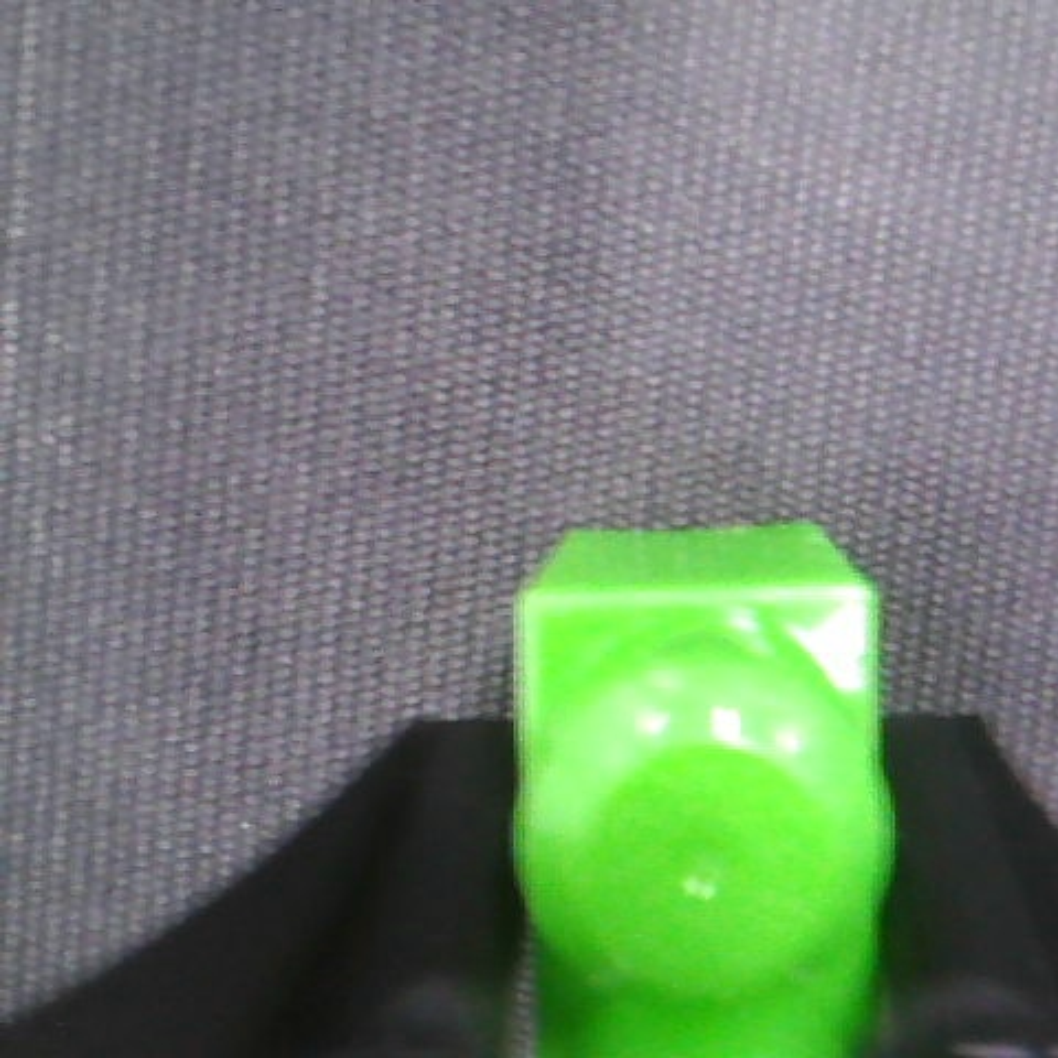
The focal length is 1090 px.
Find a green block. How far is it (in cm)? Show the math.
Pixel: (702, 821)
Endpoints: (521, 791), (884, 791)
Size in the image = 884 − 521 = 363 px
Real size ≈ 2.8 cm
Distance from the camera = focal length × real size / size in the image = 1090 × 2.8 / 363 = 8.4 cm
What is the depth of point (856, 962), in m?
0.084
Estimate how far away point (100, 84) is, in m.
0.130
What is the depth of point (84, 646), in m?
0.135
